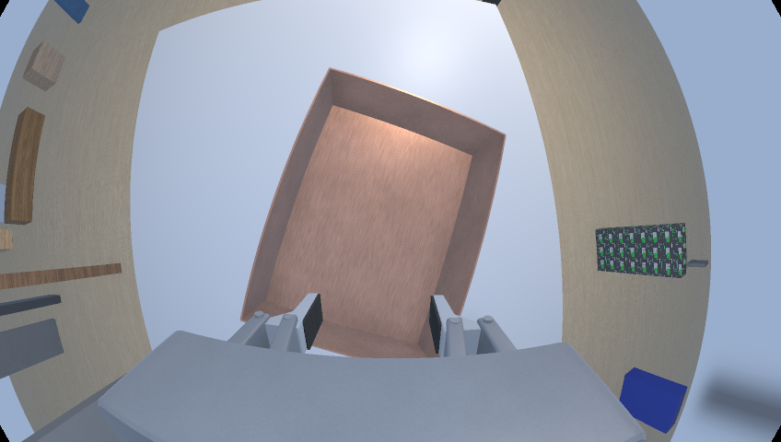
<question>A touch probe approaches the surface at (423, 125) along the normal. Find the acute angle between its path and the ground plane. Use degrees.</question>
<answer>about 0 degrees</answer>
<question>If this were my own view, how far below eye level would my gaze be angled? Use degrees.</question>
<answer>about 80 degrees</answer>
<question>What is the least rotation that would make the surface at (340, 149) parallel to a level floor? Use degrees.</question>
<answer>about 0 degrees</answer>
